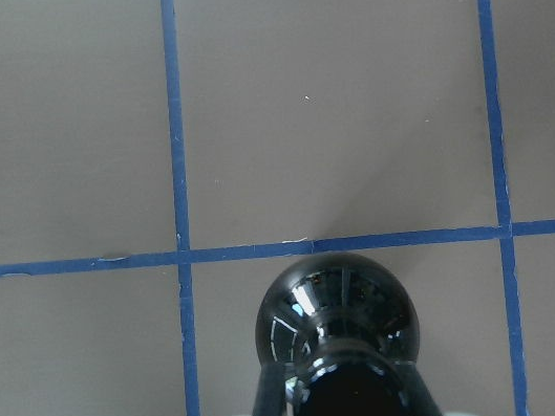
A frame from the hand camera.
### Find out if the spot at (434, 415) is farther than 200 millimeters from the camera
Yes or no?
No

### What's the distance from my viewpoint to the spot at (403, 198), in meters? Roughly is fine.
0.36 meters

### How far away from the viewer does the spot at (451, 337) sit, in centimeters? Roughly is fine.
35 centimeters

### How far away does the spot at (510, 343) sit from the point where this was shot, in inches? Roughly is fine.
14 inches

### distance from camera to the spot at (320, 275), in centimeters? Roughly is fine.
20 centimeters

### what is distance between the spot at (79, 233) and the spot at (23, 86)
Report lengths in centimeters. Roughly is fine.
13 centimeters

